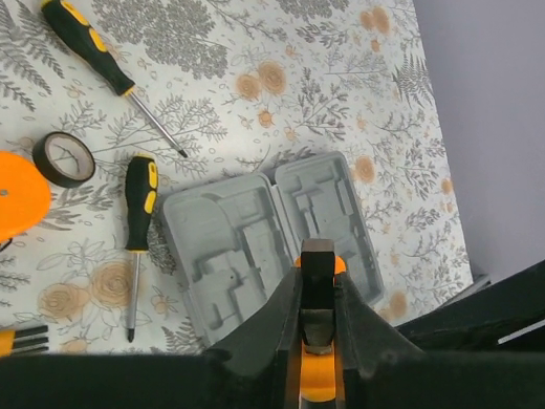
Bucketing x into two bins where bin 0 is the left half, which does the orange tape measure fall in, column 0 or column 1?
Column 0.
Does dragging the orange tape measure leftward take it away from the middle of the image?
Yes.
